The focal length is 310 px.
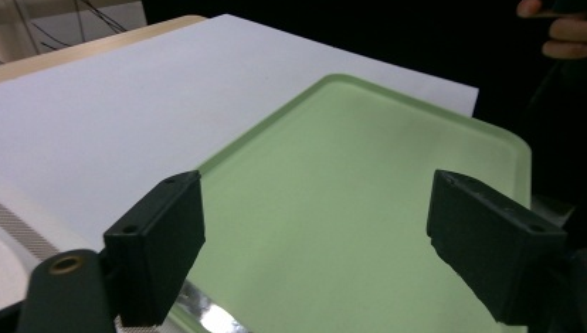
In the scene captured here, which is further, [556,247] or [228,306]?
[228,306]

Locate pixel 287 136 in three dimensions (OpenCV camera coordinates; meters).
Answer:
(-0.007, -0.034, 0.352)

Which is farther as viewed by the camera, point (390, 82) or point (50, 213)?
point (390, 82)

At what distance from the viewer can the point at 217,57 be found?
496mm

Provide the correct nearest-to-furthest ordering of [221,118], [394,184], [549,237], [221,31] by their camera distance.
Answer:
[549,237], [394,184], [221,118], [221,31]

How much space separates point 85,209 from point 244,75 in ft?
0.936

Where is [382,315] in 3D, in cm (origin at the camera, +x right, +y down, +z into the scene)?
(6.0, 10.2, 20.9)

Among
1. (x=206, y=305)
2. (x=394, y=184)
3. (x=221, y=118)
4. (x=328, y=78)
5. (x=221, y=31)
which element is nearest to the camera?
(x=206, y=305)

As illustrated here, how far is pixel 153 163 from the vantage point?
0.978 ft

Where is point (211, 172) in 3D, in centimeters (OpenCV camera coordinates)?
(-7.7, 0.5, 29.2)

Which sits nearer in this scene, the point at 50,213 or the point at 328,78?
the point at 50,213

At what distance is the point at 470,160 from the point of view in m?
0.354

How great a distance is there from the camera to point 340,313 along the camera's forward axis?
0.207 metres

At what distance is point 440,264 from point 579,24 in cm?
24.7

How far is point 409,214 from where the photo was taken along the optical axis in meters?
0.281

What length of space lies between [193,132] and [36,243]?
0.171 meters

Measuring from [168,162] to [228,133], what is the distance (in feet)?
0.248

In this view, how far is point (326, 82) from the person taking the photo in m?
0.452

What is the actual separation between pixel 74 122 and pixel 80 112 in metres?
0.021

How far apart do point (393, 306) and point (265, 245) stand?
102 mm

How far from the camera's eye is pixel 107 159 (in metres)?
0.294

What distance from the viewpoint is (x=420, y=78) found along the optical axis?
0.522 m

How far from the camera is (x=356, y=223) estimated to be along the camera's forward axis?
26.8 cm
